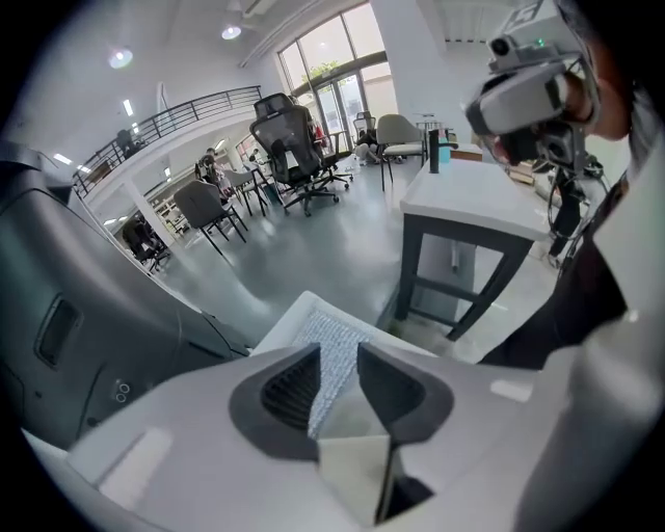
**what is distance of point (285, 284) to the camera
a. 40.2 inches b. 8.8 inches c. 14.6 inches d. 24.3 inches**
a

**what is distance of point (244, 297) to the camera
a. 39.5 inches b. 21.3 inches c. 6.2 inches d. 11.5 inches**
a

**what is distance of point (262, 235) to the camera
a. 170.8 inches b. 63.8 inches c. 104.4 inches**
b

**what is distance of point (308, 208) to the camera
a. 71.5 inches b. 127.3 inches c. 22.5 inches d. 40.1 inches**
a

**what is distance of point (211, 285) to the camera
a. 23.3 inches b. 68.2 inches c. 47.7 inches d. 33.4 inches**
c

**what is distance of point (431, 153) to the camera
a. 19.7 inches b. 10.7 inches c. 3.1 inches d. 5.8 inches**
a

